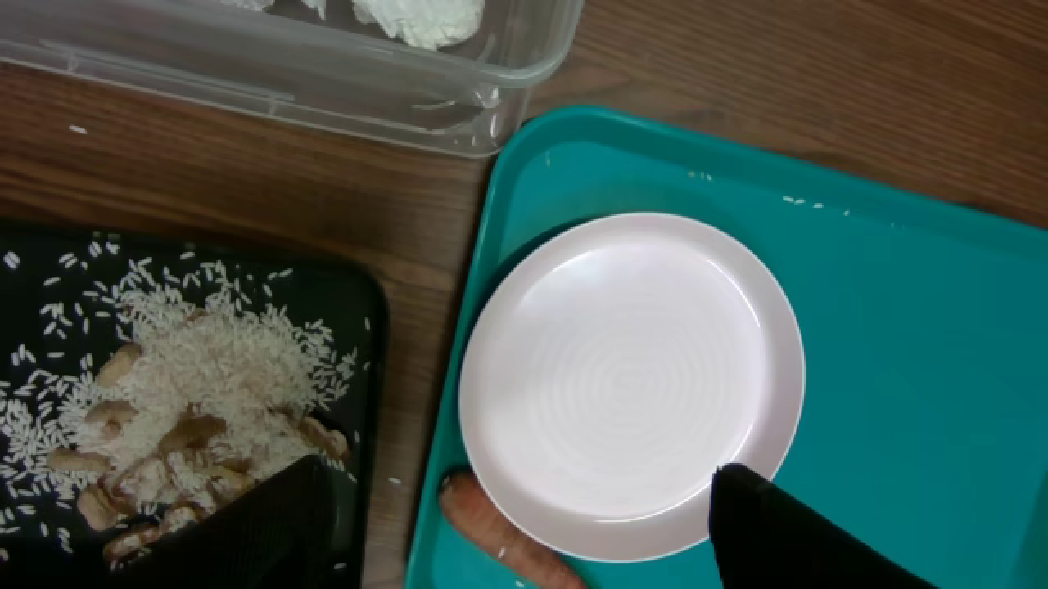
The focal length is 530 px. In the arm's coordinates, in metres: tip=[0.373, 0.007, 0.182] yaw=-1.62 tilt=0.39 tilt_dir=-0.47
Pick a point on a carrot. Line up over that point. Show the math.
Carrot: pixel (482, 524)
Going straight down, the gripper lands at: (466, 327)
Error right in the picture ≈ 0.007 m
Error up in the picture ≈ -0.099 m
Picture right, in the arm's axes = (cos(yaw), sin(yaw)) = (cos(-1.62), sin(-1.62)) = (-0.049, -0.999)
Picture up, in the arm's axes = (-sin(yaw), cos(yaw)) = (0.999, -0.049)
Move = error right × picture right + error up × picture up = 0.007 × (-0.049, -0.999) + (-0.099) × (0.999, -0.049) = (-0.099, -0.002) m
New position = tip + move = (0.373, 0.007) + (-0.099, -0.002) = (0.274, 0.005) m
Distance to move = √((-0.099)² + (-0.002)²) = 0.099 m
Lined up to begin with (within 0.02 m)? 0.099 ≥ 0.02, so no
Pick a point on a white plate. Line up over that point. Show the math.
White plate: pixel (631, 386)
Going straight down, the gripper lands at: (466, 327)
Error right in the picture ≈ 0.090 m
Error up in the picture ≈ -0.036 m
Picture right, in the arm's axes = (cos(yaw), sin(yaw)) = (cos(-1.62), sin(-1.62)) = (-0.049, -0.999)
Picture up, in the arm's axes = (-sin(yaw), cos(yaw)) = (0.999, -0.049)
Move = error right × picture right + error up × picture up = 0.090 × (-0.049, -0.999) + (-0.036) × (0.999, -0.049) = (-0.040, -0.088) m
New position = tip + move = (0.373, 0.007) + (-0.040, -0.088) = (0.333, -0.081) m
Distance to move = √((-0.040)² + (-0.088)²) = 0.097 m
Lined up to begin with (within 0.02 m)? 0.097 ≥ 0.02, so no
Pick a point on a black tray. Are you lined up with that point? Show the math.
Black tray: pixel (329, 292)
Going straight down, the gripper lands at: (466, 327)
Error right in the picture ≈ -0.068 m
Error up in the picture ≈ 0.018 m
Picture right, in the arm's axes = (cos(yaw), sin(yaw)) = (cos(-1.62), sin(-1.62)) = (-0.049, -0.999)
Picture up, in the arm's axes = (-sin(yaw), cos(yaw)) = (0.999, -0.049)
Move = error right × picture right + error up × picture up = -0.068 × (-0.049, -0.999) + 0.018 × (0.999, -0.049) = (0.021, 0.067) m
New position = tip + move = (0.373, 0.007) + (0.021, 0.067) = (0.394, 0.074) m
Distance to move = √(0.021² + 0.067²) = 0.070 m
Lined up (within 0.02 m)? 0.070 ≥ 0.02, so no
